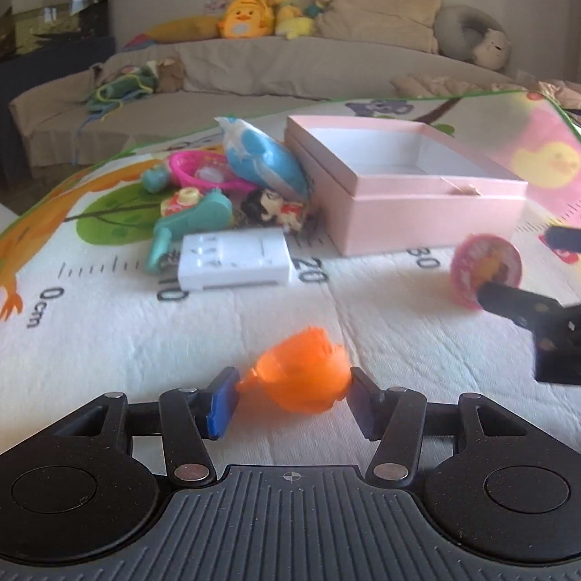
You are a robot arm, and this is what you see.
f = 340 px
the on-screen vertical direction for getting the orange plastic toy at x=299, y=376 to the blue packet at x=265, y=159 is up
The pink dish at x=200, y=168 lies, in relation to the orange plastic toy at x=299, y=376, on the left side of it in the image.
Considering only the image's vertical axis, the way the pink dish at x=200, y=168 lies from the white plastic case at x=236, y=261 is up.
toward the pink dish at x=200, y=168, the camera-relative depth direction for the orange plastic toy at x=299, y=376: farther
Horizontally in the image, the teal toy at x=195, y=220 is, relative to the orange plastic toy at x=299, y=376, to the left.
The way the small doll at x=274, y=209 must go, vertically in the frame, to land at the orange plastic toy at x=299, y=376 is down.
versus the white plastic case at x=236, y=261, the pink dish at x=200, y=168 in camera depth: farther
